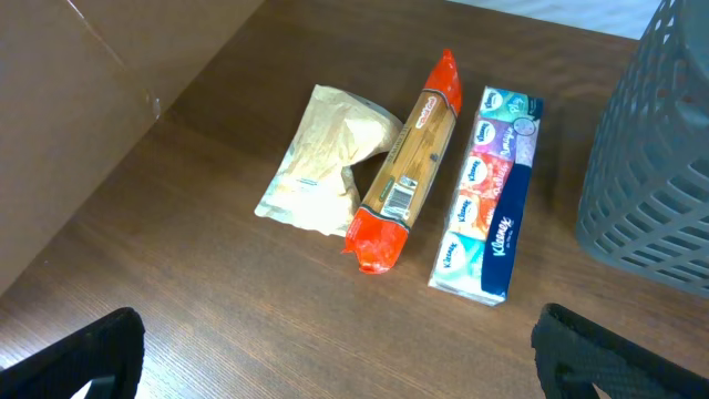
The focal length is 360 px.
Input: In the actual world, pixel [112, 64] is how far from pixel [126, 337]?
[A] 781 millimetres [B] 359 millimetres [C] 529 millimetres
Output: [C] 529 millimetres
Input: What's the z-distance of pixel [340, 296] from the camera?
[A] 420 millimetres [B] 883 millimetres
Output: [A] 420 millimetres
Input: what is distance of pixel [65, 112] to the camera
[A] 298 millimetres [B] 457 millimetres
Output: [B] 457 millimetres
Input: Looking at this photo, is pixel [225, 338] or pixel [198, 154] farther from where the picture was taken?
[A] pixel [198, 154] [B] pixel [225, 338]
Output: [A] pixel [198, 154]
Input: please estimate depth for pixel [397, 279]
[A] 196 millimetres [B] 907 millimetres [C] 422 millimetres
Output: [C] 422 millimetres
